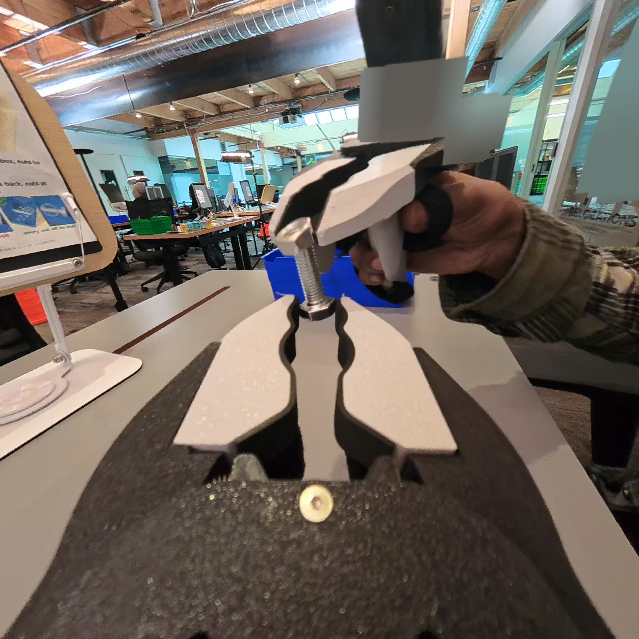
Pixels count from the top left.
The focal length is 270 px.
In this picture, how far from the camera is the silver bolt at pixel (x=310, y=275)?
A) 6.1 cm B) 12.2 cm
B
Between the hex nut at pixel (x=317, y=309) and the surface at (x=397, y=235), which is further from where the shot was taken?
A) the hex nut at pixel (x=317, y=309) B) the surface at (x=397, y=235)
B
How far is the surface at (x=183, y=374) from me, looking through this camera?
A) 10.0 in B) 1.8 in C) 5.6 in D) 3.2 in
D
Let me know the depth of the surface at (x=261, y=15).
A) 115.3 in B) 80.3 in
A
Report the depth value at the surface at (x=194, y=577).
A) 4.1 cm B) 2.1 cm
A
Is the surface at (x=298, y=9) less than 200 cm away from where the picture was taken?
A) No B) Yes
A
